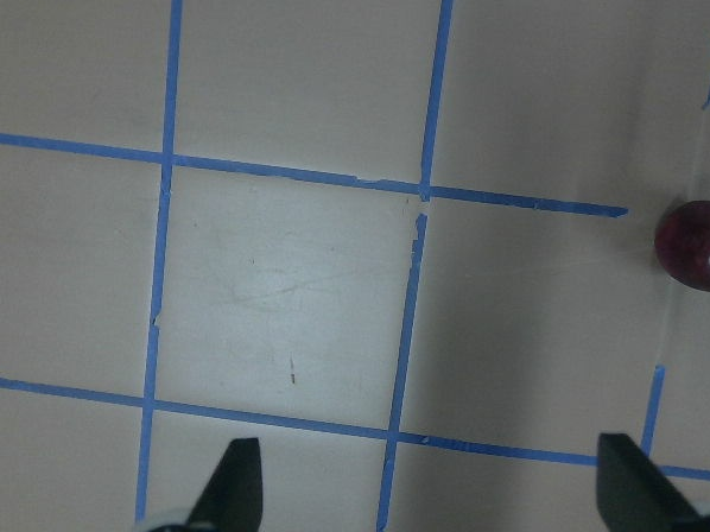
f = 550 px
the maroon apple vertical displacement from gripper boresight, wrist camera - up 28 mm
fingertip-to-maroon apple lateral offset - right 237 mm
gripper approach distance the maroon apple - 279 mm
